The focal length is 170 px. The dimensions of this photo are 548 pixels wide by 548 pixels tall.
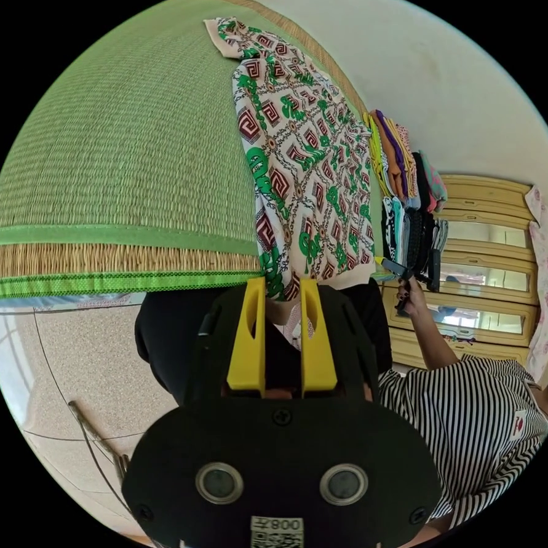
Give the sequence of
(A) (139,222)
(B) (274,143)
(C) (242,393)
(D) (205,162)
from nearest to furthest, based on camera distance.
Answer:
(C) (242,393) → (A) (139,222) → (D) (205,162) → (B) (274,143)

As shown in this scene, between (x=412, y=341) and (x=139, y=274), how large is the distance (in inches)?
68.30

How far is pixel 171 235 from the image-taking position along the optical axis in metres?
0.13

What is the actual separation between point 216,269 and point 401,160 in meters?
0.85

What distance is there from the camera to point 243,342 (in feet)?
0.25

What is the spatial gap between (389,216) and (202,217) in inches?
34.01

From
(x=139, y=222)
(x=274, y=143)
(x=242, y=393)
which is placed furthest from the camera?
(x=274, y=143)

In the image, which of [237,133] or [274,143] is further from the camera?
[274,143]

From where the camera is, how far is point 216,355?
0.07 metres

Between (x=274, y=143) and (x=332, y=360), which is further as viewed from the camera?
(x=274, y=143)

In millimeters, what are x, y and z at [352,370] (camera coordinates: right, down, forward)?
(33, 40, 61)

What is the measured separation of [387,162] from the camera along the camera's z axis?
0.58 m

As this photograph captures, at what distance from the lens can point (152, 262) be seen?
0.388ft

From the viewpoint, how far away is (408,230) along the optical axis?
905 mm

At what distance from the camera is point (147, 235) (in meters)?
0.11

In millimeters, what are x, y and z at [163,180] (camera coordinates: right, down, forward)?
(-93, -79, 117)

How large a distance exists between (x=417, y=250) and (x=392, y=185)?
0.48m

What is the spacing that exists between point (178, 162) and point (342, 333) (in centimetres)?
18.4

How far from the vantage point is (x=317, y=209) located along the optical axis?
28.3cm

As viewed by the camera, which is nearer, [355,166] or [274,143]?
[274,143]

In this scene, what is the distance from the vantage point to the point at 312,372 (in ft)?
0.21

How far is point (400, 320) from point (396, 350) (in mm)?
288

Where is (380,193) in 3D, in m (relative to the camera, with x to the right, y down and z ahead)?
(0.513, -0.405, 0.705)
